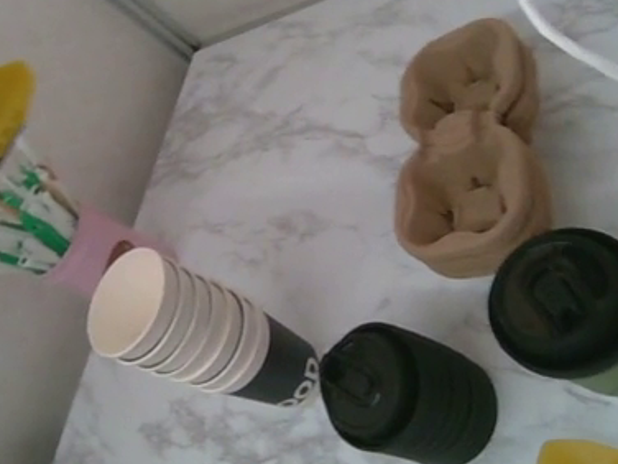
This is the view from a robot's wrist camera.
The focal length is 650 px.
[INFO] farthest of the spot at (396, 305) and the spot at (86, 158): The spot at (86, 158).
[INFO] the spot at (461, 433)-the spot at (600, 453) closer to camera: The spot at (600, 453).
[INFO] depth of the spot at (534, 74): 53.9 centimetres.
